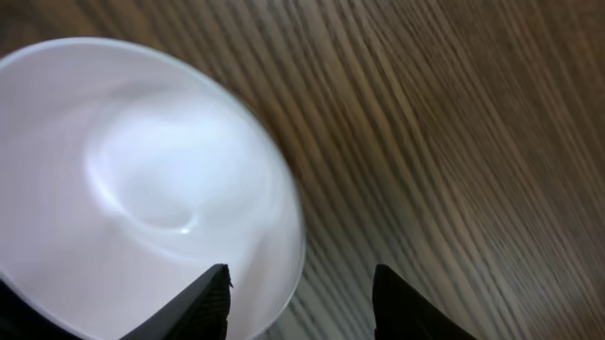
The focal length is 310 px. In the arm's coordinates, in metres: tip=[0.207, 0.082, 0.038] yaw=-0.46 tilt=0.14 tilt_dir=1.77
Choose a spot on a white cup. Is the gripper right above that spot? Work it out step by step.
White cup: pixel (147, 192)
Going straight down, the gripper lands at: (311, 203)
Error right in the picture ≈ -0.080 m
Error up in the picture ≈ 0.003 m
Picture right, in the arm's axes = (cos(yaw), sin(yaw)) = (cos(-0.46), sin(-0.46)) = (0.896, -0.444)
Picture up, in the arm's axes = (-sin(yaw), cos(yaw)) = (0.444, 0.896)
Move = error right × picture right + error up × picture up = -0.080 × (0.896, -0.444) + 0.003 × (0.444, 0.896) = (-0.070, 0.038) m
Target = tip + move = (0.207, 0.082) + (-0.070, 0.038) = (0.137, 0.120) m
Length of the move = √((-0.070)² + 0.038²) = 0.080 m
Lined up (within 0.02 m)? 0.080 ≥ 0.02, so no
